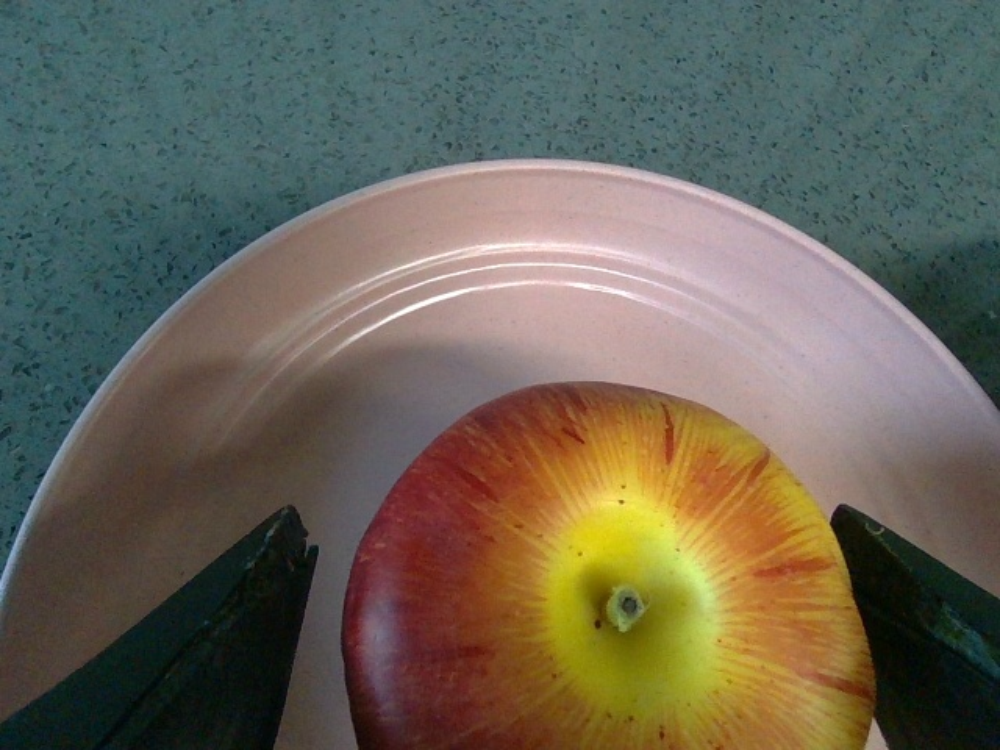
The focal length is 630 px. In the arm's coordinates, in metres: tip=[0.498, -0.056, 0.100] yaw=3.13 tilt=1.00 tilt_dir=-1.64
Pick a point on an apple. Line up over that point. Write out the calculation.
Apple: at (625, 580)
Spot straight below the gripper: (554, 515)
Error right in the image ≈ 0.003 m
Error up in the image ≈ -0.015 m
Image right, in the arm's axes = (cos(yaw), sin(yaw)) = (cos(3.13), sin(3.13)) = (-1.000, 0.012)
Image up, in the arm's axes = (-sin(yaw), cos(yaw)) = (-0.012, -1.000)
Move = error right × image right + error up × image up = 0.003 × (-1.000, 0.012) + (-0.015) × (-0.012, -1.000) = (-0.003, 0.015) m
Target = tip + move = (0.498, -0.056) + (-0.003, 0.015) = (0.495, -0.041) m
Length of the move = √((-0.003)² + 0.015²) = 0.015 m
Lined up to begin with (within 0.02 m)? 0.015 < 0.02, so yes
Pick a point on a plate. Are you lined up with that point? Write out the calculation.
Plate: at (471, 299)
Spot straight below the gripper: (554, 515)
Error right in the image ≈ -0.014 m
Error up in the image ≈ 0.058 m
Image right, in the arm's axes = (cos(yaw), sin(yaw)) = (cos(3.13), sin(3.13)) = (-1.000, 0.012)
Image up, in the arm's axes = (-sin(yaw), cos(yaw)) = (-0.012, -1.000)
Move = error right × image right + error up × image up = -0.014 × (-1.000, 0.012) + 0.058 × (-0.012, -1.000) = (0.013, -0.058) m
Target = tip + move = (0.498, -0.056) + (0.013, -0.058) = (0.511, -0.114) m
Length of the move = √(0.013² + (-0.058)²) = 0.059 m
Lined up (within 0.02 m)? 0.059 ≥ 0.02, so no
